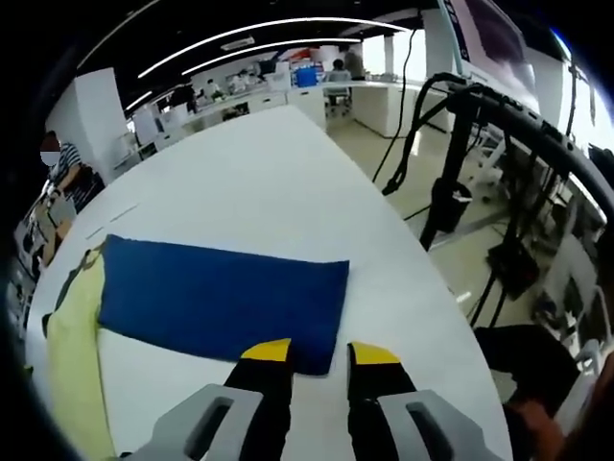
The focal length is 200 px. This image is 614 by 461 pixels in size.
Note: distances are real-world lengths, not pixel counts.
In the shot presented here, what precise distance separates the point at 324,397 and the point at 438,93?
135.77 inches

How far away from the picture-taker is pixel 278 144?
361 mm

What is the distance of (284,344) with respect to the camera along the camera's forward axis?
0.314 feet

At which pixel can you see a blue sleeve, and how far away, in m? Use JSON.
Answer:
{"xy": [225, 300], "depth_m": 0.154}

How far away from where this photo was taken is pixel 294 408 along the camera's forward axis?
9.8 centimetres

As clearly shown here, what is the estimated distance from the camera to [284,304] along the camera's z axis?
14.8 centimetres

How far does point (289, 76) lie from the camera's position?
1548 mm

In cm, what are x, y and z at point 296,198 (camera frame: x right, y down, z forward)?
(-2.4, -5.8, 23.4)

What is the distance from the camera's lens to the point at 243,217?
0.222 metres

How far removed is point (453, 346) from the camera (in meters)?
0.110

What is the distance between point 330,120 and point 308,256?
3512 mm

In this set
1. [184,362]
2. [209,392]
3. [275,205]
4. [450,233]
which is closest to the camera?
[209,392]

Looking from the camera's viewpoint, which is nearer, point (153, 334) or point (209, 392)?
point (209, 392)

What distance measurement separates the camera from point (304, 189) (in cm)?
24.3

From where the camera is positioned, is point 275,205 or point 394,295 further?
point 275,205

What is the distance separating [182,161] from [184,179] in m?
0.146

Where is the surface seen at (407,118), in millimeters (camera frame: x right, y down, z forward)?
(1163, -1664, 2054)

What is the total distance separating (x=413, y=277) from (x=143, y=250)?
0.326 metres
